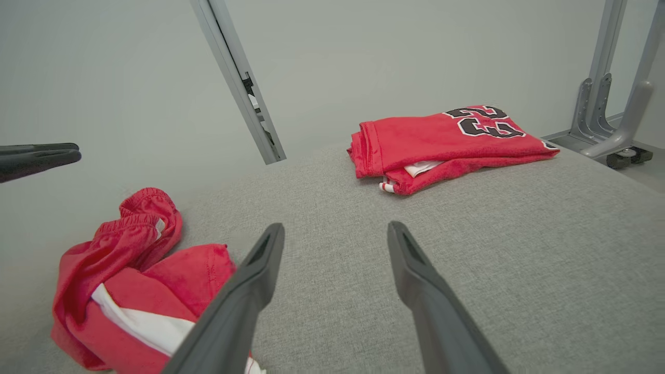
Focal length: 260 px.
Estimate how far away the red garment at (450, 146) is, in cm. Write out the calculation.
Real span: about 21.1 cm
Edges: (355, 164), (525, 133)
Span in pixels = sqrt((525 - 355)^2 + (164 - 133)^2) = 173 px
Distance = focal length * real span / span in pixels = 260 * 21.1 / 173 = 31.7 cm
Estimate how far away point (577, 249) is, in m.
0.184
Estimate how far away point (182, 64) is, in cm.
61.6
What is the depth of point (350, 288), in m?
0.204
